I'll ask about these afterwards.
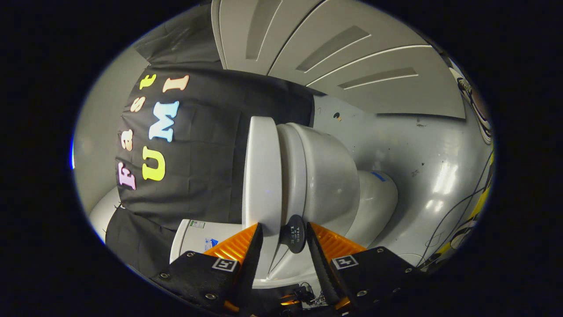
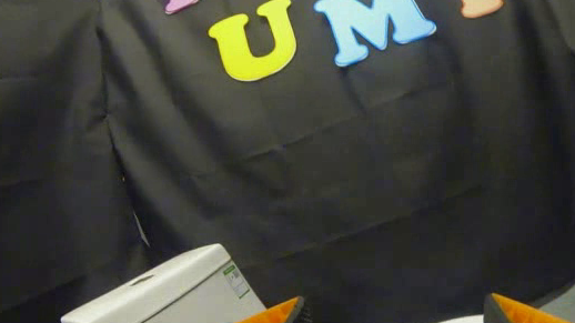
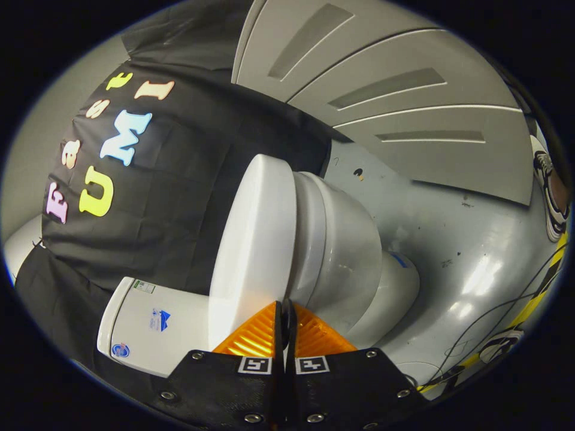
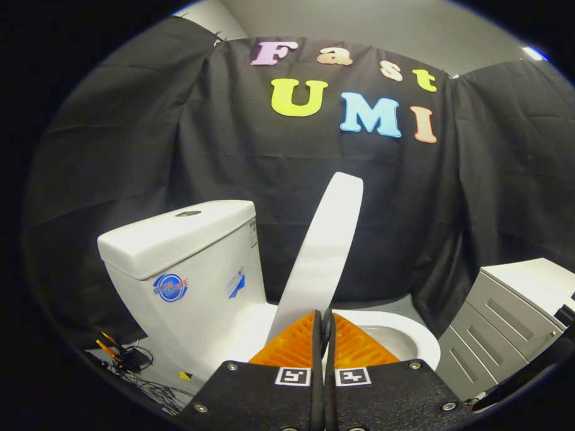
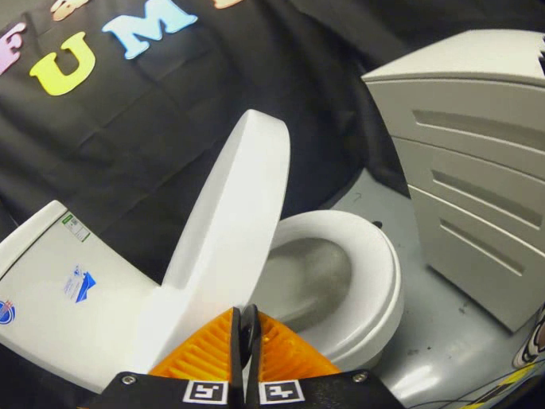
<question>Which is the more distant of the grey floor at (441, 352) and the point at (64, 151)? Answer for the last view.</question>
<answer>The point at (64, 151)</answer>
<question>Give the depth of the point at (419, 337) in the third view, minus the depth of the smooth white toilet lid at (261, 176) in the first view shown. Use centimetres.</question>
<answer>11.8 centimetres</answer>
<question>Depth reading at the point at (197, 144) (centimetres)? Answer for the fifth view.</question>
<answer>93.9 centimetres</answer>
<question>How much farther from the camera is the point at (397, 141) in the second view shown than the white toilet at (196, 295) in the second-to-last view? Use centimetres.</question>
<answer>81.5 centimetres</answer>
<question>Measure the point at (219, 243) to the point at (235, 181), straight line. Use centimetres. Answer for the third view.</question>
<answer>37.7 centimetres</answer>
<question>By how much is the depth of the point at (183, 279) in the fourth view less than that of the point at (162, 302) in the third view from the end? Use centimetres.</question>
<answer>13.7 centimetres</answer>
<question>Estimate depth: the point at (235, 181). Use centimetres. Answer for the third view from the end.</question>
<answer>95.1 centimetres</answer>
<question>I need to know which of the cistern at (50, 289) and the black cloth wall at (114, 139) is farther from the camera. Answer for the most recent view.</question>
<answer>The black cloth wall</answer>
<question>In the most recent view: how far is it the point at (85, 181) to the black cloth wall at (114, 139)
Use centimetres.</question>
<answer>22.6 centimetres</answer>
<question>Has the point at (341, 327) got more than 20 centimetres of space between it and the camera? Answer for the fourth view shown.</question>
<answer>No</answer>
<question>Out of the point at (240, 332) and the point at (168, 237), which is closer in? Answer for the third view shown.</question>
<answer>The point at (240, 332)</answer>
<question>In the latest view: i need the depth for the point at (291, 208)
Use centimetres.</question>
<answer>113.1 centimetres</answer>
